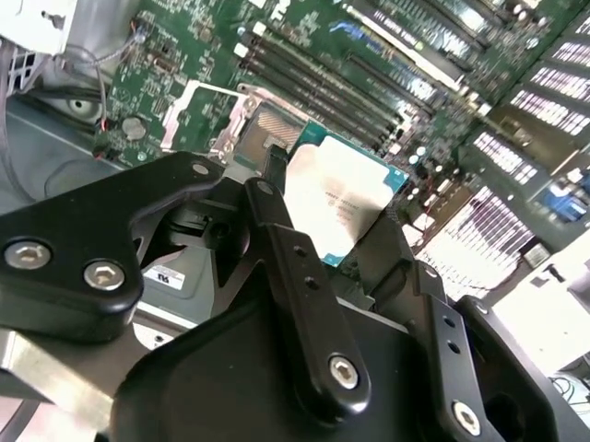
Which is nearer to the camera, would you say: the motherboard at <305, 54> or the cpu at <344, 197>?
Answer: cpu
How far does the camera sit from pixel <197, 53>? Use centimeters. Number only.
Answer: 29.0
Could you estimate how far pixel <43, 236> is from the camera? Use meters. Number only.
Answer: 0.065
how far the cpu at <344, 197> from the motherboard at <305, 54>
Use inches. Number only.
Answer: 7.3
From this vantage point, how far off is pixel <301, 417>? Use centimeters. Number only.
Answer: 6.0
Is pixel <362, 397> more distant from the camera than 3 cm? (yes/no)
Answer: Yes.
